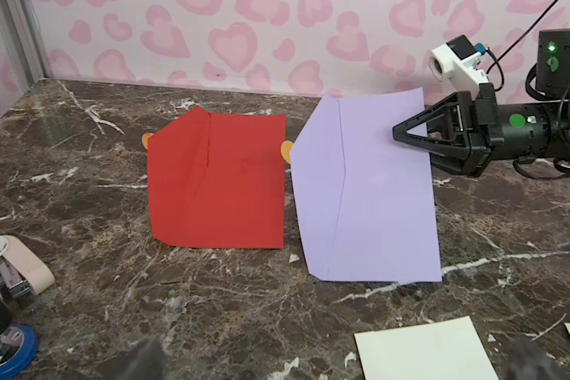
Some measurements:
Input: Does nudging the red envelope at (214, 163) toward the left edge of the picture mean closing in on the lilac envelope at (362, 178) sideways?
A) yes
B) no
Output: B
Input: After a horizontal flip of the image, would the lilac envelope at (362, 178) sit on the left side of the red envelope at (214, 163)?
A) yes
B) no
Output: A
